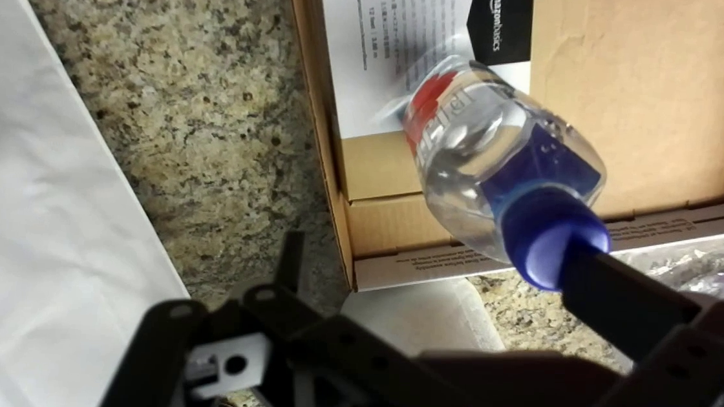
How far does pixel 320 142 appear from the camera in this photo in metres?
0.302

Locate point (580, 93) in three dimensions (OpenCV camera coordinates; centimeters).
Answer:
(15.6, -7.9, 34.3)

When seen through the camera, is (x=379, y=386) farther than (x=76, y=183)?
No

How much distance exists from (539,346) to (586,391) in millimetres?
401

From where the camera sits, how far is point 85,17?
294 mm

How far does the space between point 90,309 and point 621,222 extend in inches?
15.00

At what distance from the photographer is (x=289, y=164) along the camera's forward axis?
349 millimetres

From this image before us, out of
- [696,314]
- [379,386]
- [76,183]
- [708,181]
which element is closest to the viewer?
[379,386]

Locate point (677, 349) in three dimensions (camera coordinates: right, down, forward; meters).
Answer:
(0.059, 0.028, 0.091)

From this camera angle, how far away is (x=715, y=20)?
330mm

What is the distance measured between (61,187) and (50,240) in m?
0.033

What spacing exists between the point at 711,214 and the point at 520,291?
0.523 feet

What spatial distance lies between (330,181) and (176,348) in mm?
228

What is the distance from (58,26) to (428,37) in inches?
9.13

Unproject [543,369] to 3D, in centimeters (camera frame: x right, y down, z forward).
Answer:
(3.6, 3.3, 9.4)

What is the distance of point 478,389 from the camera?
0.285ft

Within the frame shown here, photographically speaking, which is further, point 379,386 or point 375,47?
point 375,47

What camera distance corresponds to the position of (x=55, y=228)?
219 mm

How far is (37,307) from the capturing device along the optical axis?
0.193 metres

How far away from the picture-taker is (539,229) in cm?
14.8

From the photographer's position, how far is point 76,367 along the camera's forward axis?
0.663 ft

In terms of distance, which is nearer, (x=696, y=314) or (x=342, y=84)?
(x=696, y=314)

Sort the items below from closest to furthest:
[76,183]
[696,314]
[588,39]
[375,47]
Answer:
[696,314]
[76,183]
[375,47]
[588,39]
